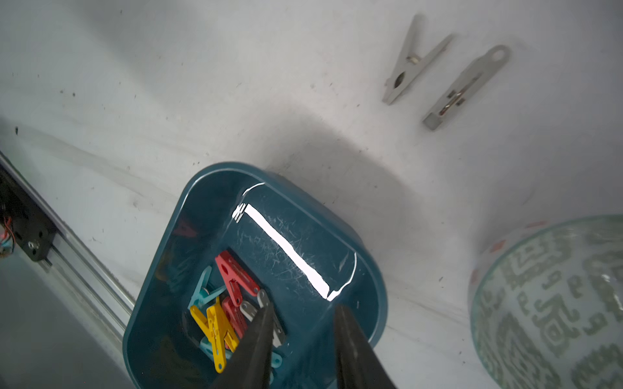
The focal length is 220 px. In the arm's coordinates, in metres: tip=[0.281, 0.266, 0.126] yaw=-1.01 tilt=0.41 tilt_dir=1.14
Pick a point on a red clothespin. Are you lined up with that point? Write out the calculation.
Red clothespin: pixel (237, 277)
Spot straight below the gripper: (333, 237)
Offset right in the image: about -0.096 m
Offset up in the image: about -0.045 m
Image right, in the arm's axes = (cos(yaw), sin(yaw)) = (cos(-1.01), sin(-1.01)) = (0.532, -0.847)
Image up, in the arm's axes = (-sin(yaw), cos(yaw)) = (0.847, 0.532)
Move = offset right * image right + offset up * image up = -0.096 * (0.532, -0.847) + (-0.045) * (0.847, 0.532) = (-0.089, 0.057) m
Goal = tip + move = (0.281, 0.266) + (-0.089, 0.057) = (0.192, 0.323) m
Distance to move = sqrt((-0.089)^2 + 0.057^2) = 0.106 m
Lined up (within 0.02 m)? 0.106 >= 0.02, so no
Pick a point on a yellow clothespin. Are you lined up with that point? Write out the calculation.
Yellow clothespin: pixel (215, 326)
Spot straight below the gripper: (333, 237)
Offset right in the image: about -0.117 m
Offset up in the image: about -0.092 m
Image right, in the arm's axes = (cos(yaw), sin(yaw)) = (cos(-1.01), sin(-1.01)) = (0.532, -0.847)
Image up, in the arm's axes = (-sin(yaw), cos(yaw)) = (0.847, 0.532)
Move = offset right * image right + offset up * image up = -0.117 * (0.532, -0.847) + (-0.092) * (0.847, 0.532) = (-0.140, 0.050) m
Goal = tip + move = (0.281, 0.266) + (-0.140, 0.050) = (0.141, 0.316) m
Distance to move = sqrt((-0.140)^2 + 0.050^2) = 0.149 m
Lined up (within 0.02 m)? 0.149 >= 0.02, so no
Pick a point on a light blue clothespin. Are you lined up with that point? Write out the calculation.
Light blue clothespin: pixel (202, 297)
Spot straight below the gripper: (333, 237)
Offset right in the image: about -0.143 m
Offset up in the image: about -0.075 m
Image right, in the arm's axes = (cos(yaw), sin(yaw)) = (cos(-1.01), sin(-1.01)) = (0.532, -0.847)
Image up, in the arm's axes = (-sin(yaw), cos(yaw)) = (0.847, 0.532)
Move = offset right * image right + offset up * image up = -0.143 * (0.532, -0.847) + (-0.075) * (0.847, 0.532) = (-0.140, 0.081) m
Goal = tip + move = (0.281, 0.266) + (-0.140, 0.081) = (0.141, 0.347) m
Distance to move = sqrt((-0.140)^2 + 0.081^2) = 0.162 m
Lined up (within 0.02 m)? 0.162 >= 0.02, so no
